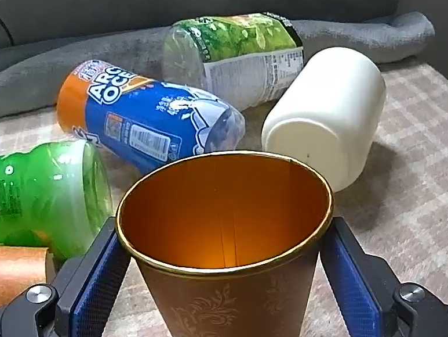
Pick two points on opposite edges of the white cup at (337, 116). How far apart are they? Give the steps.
Physical size: about 6.4 cm
Edges: (288, 88), (374, 137)
Size in pixels = sqrt((374 - 288)^2 + (137 - 88)^2) = 99 px
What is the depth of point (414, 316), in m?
0.06
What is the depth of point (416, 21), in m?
0.40
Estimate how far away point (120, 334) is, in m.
0.15
